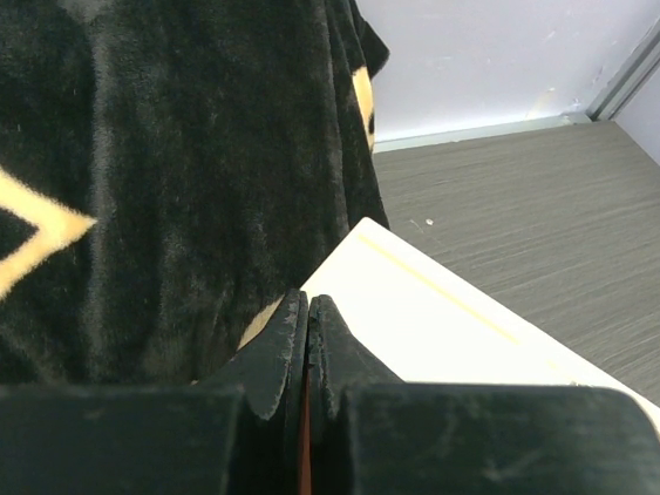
Q1. What's the camera's distance to point <450, 334> in millimetres? Just the number.
A1. 154

Q2. need distance point <281, 67> to point <450, 334>
I need it in millimetres. Just the number.
A2. 170

Q3. Is point <372, 183> more than 200 millimetres from where the picture was taken? Answer yes or no.
A3. Yes.

Q4. How far back from the lens is point <175, 67> in millimetres? Just the number.
A4. 226

Q5. Check whether the distance from the camera to point <281, 67> exceeds 140 millimetres. Answer yes or no.
A5. Yes.

Q6. How much distance separates the camera from point <367, 6> in millimetres? Just the number.
A6. 456

Q7. Say how far point <381, 325> is from point <175, 67>. I need it in millimetres. Just the number.
A7. 153

Q8. For this image, is point <599, 121> less than 330 millimetres away from the camera? Answer yes or no.
A8. No.

